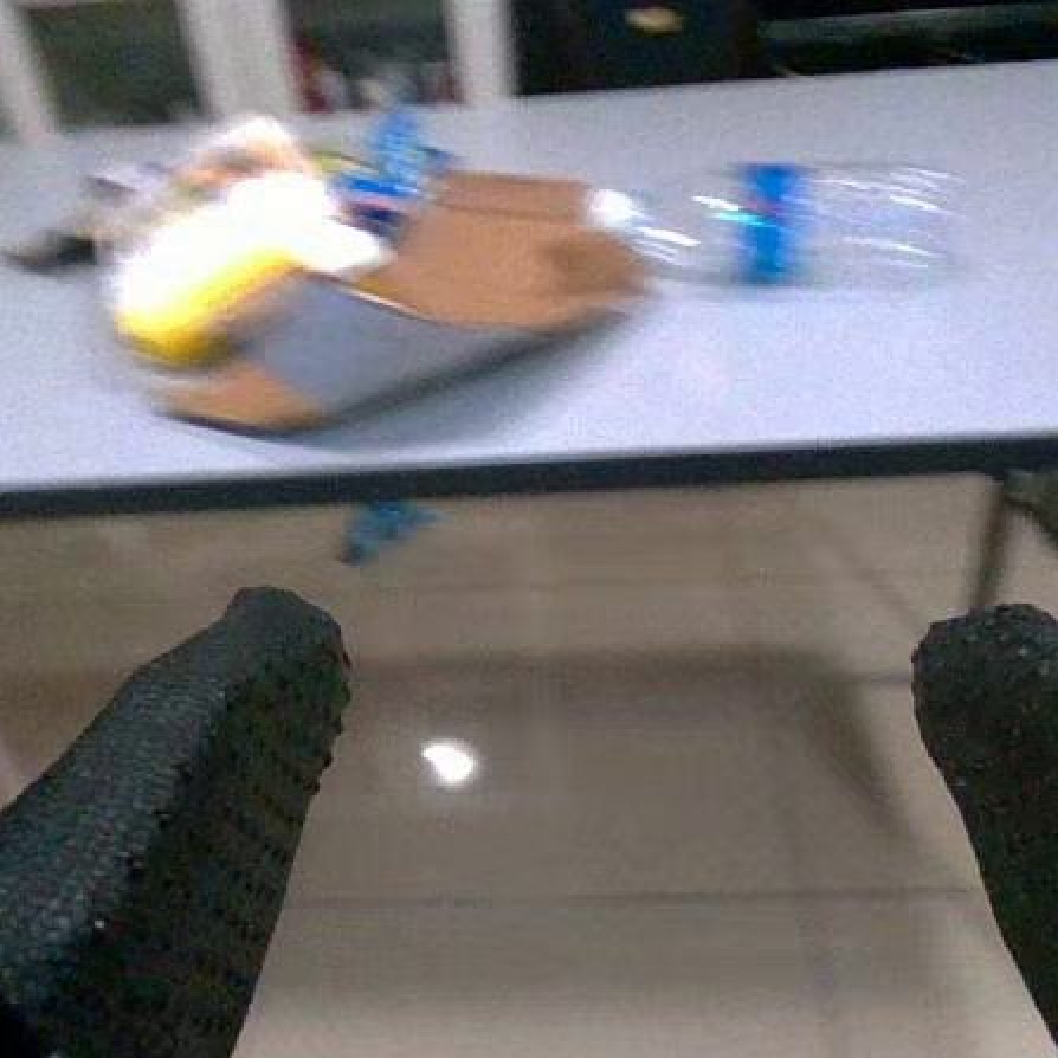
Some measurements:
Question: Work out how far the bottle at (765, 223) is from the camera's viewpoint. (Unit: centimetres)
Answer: approximately 41.5 cm

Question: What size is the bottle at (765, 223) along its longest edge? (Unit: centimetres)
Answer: approximately 15.4 cm

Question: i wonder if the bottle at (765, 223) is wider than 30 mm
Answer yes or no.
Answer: yes

